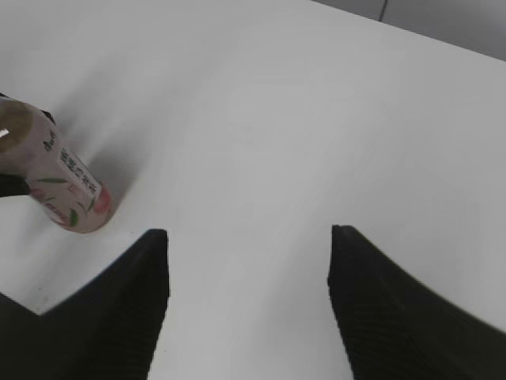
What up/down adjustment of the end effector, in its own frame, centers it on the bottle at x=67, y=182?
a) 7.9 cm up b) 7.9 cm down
b
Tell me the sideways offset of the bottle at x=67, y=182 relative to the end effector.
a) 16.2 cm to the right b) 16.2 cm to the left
b
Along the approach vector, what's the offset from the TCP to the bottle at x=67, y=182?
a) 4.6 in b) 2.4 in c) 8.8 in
c
